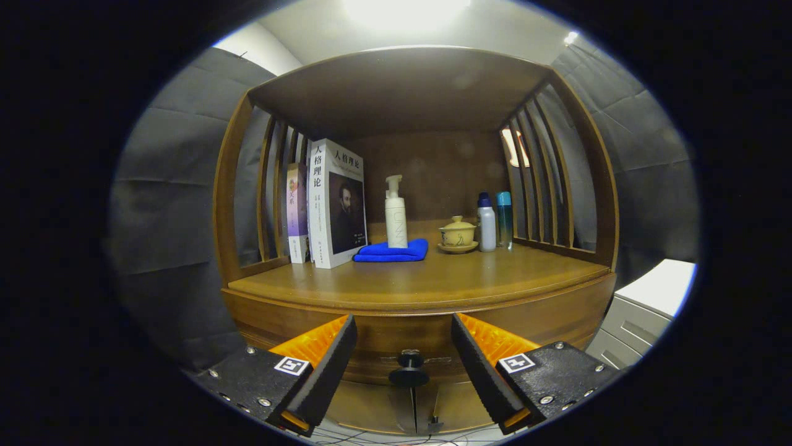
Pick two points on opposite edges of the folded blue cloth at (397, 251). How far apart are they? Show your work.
Physical size: about 14.7 cm
Edge pixels: (354, 256), (427, 248)
Size in the image = sqrt((427 - 354)^2 + (256 - 248)^2) = 73 px
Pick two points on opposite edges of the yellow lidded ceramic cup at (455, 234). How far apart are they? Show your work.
Physical size: about 6.8 cm
Edge pixels: (441, 234), (474, 234)
Size in the image = 474 - 441 = 33 px
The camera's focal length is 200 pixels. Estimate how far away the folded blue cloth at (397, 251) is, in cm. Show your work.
Depth = focal length * physical size / size in the image = 200 * 14.7 / 73 = 40.3 cm
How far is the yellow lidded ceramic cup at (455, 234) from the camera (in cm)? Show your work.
Depth = focal length * physical size / size in the image = 200 * 6.8 / 33 = 41.2 cm
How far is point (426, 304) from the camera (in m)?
0.180
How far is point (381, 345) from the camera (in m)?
0.176
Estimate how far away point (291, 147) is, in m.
0.383
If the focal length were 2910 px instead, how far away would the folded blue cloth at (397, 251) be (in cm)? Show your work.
Depth = focal length * physical size / size in the image = 2910 * 14.7 / 73 = 586.0 cm
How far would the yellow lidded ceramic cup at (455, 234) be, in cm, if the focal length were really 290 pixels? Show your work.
Depth = focal length * physical size / size in the image = 290 * 6.8 / 33 = 59.8 cm
